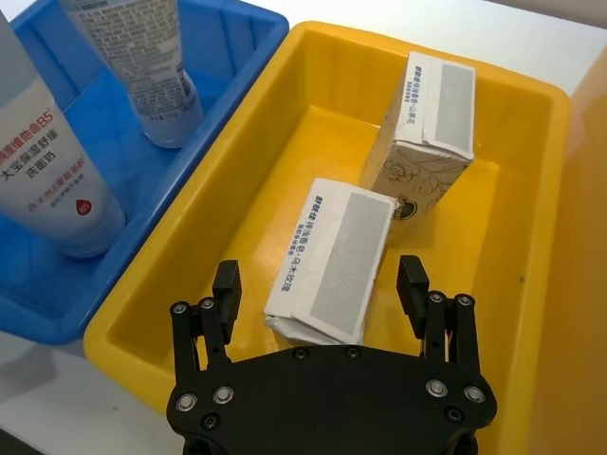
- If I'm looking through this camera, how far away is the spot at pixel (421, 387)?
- It's about 0.108 metres away.
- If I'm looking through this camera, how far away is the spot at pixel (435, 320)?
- It's about 0.146 metres away.
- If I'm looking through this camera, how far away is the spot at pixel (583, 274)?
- It's about 0.176 metres away.
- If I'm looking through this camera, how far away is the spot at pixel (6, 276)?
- It's about 0.242 metres away.
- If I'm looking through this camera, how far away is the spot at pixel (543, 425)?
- It's about 0.171 metres away.
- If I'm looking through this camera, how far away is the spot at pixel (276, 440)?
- It's about 0.096 metres away.
